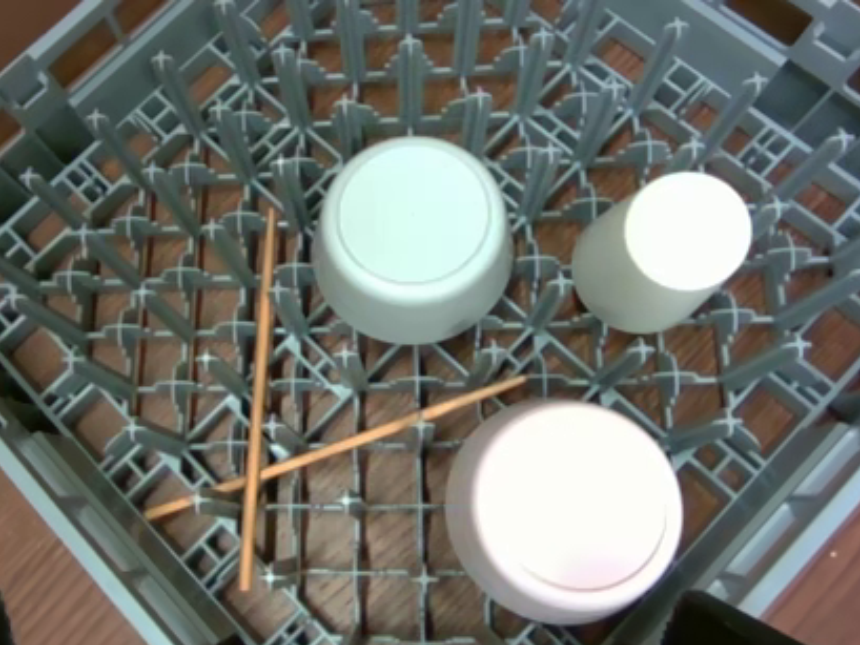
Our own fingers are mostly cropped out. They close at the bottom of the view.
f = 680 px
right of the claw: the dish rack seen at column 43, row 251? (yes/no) No
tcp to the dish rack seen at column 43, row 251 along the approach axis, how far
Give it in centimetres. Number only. 38.5
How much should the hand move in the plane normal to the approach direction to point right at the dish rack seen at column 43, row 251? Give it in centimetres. 20.2 left / 4.5 down
